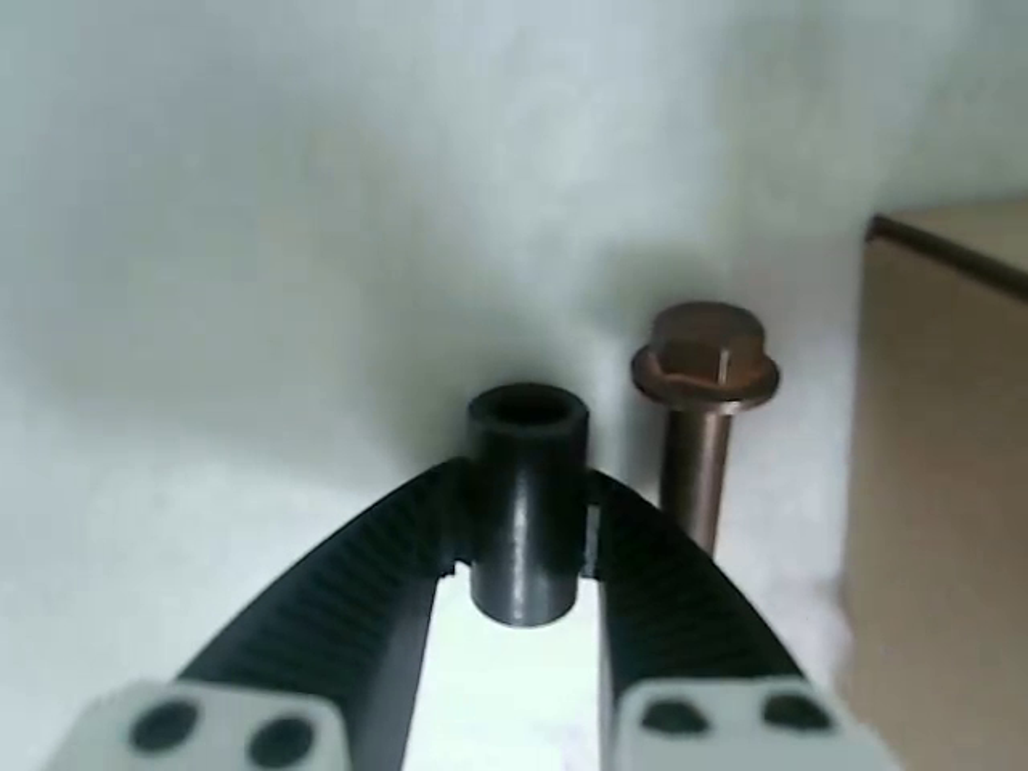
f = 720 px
Question: Is the black sleeve at column 526, row 548's width under 4 cm?
Answer: yep

Question: What is the length of the black sleeve at column 526, row 548 at its widest or tallest, whichever is longer? I need it in cm. Roughly is fine. Number only.
Answer: 4

Question: In this picture, how far from the camera is the bolt at column 705, row 421? I need it in cm. Roughly is fine. Number only.
Answer: 12

Question: Along the viewing direction, how far away is the black sleeve at column 526, row 548? I need it in cm. Roughly is fine. Number only.
Answer: 12

Question: What's the depth to the cardboard box at column 948, row 484? I need it in cm. Roughly is fine. Number only.
Answer: 12

